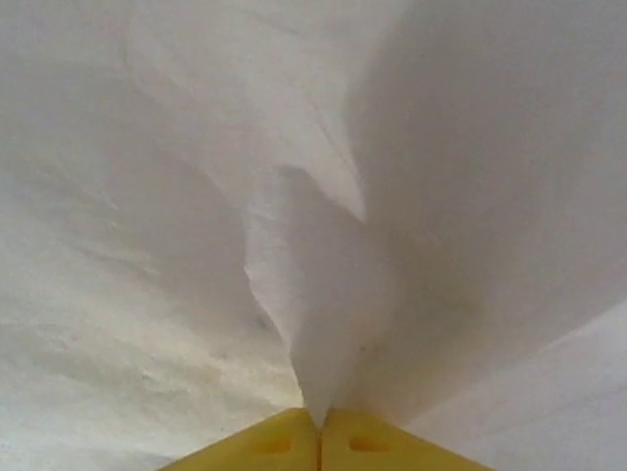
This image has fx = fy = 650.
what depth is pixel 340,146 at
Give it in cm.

17.0

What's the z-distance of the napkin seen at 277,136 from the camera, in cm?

16.7

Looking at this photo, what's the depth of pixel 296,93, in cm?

16.7

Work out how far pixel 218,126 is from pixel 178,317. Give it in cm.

4.9

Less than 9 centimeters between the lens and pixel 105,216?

No.

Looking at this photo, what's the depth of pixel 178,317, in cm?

16.3

